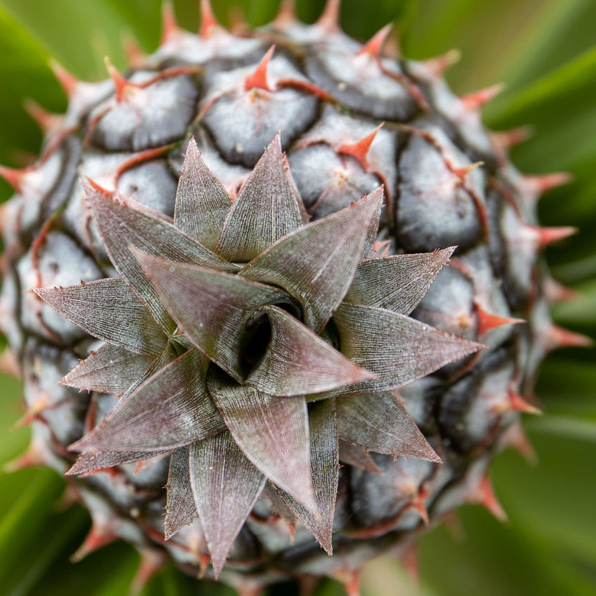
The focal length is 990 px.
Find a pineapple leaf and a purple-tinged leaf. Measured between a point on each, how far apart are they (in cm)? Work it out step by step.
Pineapple leaf: at (269, 436), depth: about 15.2 cm
Purple-tinged leaf: at (210, 306), depth: about 14.9 cm
Difference in the image plane: about 2.2 cm
Depth difference = 15.2 - 14.9 = 0.3 cm
Straight-line distance = sqrt(difference in the image plane^2 + depth difference^2) = sqrt(2.2^2 + 0.3^2) = 2.2 cm
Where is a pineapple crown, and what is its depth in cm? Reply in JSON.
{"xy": [248, 345], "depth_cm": 16.3}
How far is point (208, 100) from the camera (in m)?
0.20
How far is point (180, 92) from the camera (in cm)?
20.3
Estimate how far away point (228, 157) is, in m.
0.19
